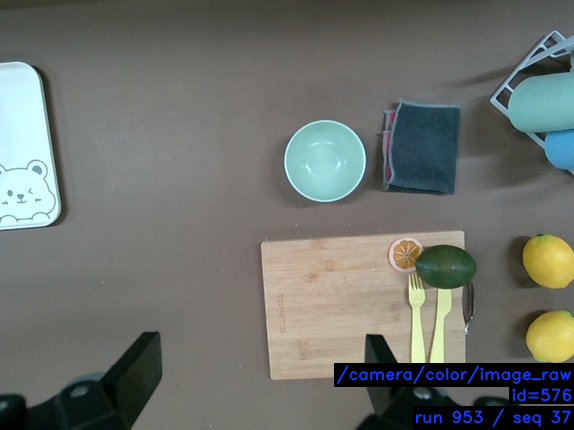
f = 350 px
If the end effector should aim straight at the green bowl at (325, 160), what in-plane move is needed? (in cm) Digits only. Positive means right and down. [7.1, -10.2]
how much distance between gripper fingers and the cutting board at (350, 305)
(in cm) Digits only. 43.0
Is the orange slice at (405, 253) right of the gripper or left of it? right
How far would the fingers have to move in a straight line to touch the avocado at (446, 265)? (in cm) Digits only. 41.2
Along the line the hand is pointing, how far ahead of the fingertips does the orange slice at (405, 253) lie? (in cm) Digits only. 38.6
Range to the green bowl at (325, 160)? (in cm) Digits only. 55.2
